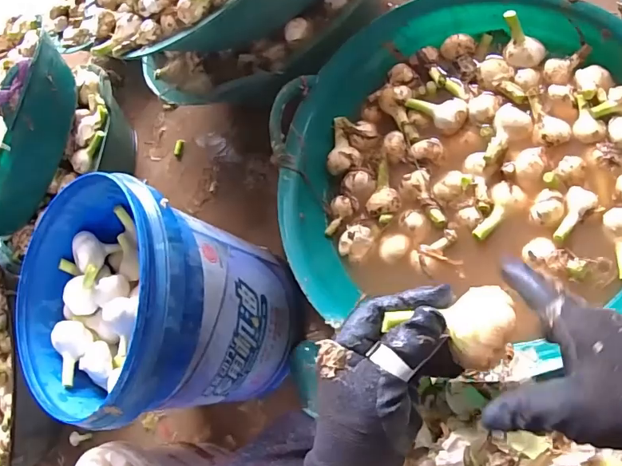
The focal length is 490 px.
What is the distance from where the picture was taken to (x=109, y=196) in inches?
26.96

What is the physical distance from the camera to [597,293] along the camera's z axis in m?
0.517

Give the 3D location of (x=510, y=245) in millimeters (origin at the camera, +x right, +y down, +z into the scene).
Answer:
(250, 12, 584)

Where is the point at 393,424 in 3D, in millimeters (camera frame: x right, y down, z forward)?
(45, 109, 263)

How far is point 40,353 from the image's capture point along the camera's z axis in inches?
25.32

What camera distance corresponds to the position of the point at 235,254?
694 millimetres

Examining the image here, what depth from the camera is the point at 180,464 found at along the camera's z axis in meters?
0.697

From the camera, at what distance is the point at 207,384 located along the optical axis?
0.635m

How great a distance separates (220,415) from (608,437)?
0.768 meters

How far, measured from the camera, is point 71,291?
667 millimetres

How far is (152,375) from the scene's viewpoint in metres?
0.529

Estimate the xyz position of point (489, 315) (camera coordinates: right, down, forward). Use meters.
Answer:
(0.105, 0.048, 0.274)

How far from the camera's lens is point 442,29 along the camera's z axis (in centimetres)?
71.5

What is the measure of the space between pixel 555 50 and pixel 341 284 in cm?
47.7
